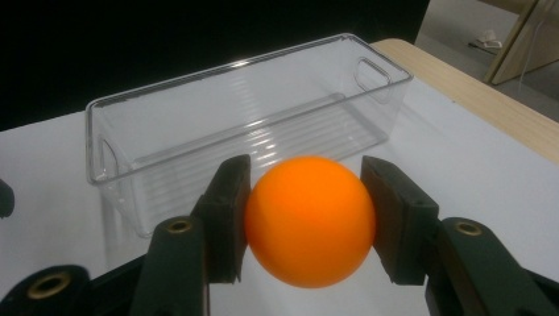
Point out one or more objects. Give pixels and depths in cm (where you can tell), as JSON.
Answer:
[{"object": "bin", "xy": [251, 124]}, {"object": "orange ball", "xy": [310, 220], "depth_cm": 6.5}]

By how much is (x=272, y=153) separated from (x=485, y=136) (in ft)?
0.751

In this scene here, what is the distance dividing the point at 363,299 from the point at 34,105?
3.933ft

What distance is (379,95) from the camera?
233 mm

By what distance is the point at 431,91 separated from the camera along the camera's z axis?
13.72 inches

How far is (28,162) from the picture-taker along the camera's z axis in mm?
287

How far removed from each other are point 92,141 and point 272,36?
1061 millimetres

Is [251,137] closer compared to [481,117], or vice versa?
[251,137]

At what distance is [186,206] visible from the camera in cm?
23.8

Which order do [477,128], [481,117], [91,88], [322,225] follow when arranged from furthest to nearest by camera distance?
1. [91,88]
2. [481,117]
3. [477,128]
4. [322,225]

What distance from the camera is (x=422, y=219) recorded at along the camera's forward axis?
0.067 meters

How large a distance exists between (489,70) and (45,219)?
184.5 cm

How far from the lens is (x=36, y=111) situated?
97.4cm

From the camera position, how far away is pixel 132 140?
0.268 meters

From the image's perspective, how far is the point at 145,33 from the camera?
94.3 cm

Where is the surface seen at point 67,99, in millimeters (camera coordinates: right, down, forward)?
(-732, -203, 986)

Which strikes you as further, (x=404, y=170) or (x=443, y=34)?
(x=443, y=34)

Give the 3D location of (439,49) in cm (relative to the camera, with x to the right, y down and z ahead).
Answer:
(100.0, -67.6, 177.1)
